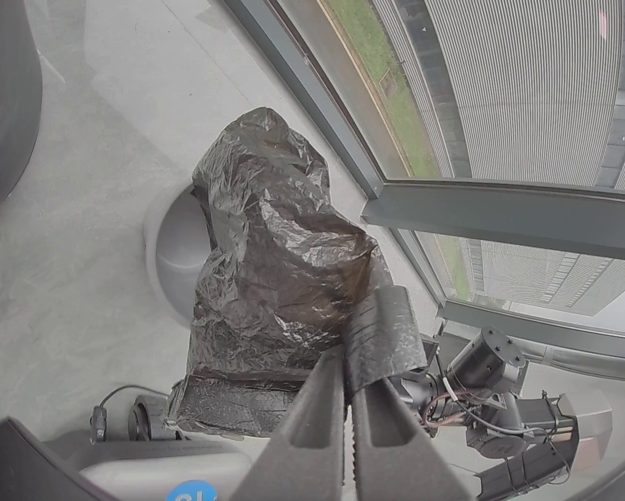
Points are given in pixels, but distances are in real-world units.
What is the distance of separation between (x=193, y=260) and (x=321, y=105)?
49.6cm

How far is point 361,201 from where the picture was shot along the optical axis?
33.89 inches

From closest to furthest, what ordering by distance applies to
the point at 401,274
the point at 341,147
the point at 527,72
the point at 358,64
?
the point at 527,72, the point at 358,64, the point at 341,147, the point at 401,274

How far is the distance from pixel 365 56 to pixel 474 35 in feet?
0.831

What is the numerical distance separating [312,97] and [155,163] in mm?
405

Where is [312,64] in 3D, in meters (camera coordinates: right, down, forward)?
(-0.011, -0.474, 0.524)

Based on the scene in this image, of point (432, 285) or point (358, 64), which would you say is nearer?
point (358, 64)

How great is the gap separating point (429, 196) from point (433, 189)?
0.107ft

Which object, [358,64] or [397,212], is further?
[397,212]

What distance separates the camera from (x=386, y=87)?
20.09 inches

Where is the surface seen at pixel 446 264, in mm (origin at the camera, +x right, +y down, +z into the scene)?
(785, 99, 1319)

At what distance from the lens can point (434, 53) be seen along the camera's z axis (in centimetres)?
37.0

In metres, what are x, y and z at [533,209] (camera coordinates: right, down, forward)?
(0.598, -0.098, 0.498)

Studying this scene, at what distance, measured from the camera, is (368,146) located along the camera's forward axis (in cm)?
73.8

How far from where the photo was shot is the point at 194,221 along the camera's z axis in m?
0.480

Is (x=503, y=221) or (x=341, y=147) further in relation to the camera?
(x=341, y=147)

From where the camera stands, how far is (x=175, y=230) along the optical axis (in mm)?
458

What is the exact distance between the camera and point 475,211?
23.96 inches

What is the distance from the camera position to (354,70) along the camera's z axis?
509 millimetres

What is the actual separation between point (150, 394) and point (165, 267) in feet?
0.968

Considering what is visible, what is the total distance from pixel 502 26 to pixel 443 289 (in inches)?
67.76

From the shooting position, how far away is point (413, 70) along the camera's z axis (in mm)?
433

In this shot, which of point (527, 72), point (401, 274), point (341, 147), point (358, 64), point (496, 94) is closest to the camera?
point (527, 72)
